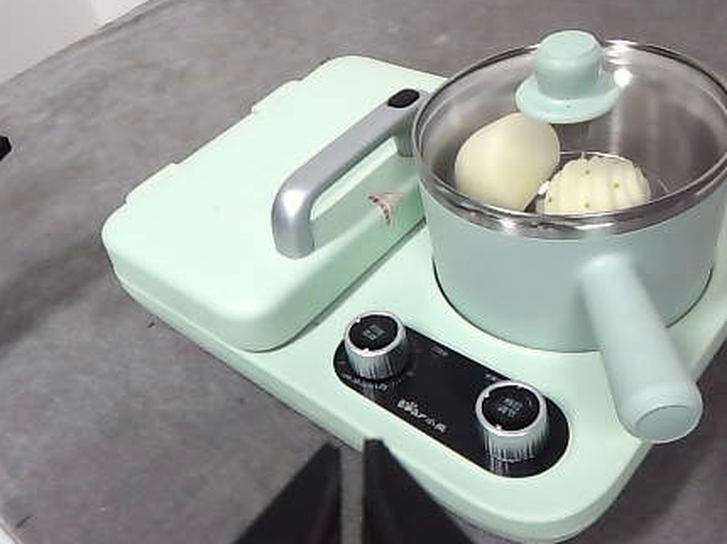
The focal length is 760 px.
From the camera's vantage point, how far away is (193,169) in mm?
518

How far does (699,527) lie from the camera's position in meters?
0.37

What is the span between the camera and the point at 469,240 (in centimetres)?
36.9

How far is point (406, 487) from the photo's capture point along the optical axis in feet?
0.34

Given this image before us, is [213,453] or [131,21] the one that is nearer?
[213,453]

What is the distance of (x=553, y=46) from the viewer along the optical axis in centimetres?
35.7

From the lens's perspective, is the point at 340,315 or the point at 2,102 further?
the point at 2,102

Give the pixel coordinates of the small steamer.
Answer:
(575,228)

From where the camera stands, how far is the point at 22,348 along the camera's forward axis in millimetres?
547

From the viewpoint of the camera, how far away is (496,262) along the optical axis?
0.37 meters

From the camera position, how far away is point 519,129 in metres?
0.42

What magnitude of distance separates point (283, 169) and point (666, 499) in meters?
0.29

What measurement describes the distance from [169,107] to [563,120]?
1.687 feet

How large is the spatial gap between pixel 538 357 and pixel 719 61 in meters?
0.40

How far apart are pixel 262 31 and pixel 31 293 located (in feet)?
1.38

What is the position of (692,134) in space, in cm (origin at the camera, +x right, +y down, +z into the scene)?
(16.5, -6.9, 38.9)

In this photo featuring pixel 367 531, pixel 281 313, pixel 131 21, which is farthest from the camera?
pixel 131 21

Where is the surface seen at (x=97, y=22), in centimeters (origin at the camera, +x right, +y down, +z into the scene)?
(-57.3, -53.7, 164.5)
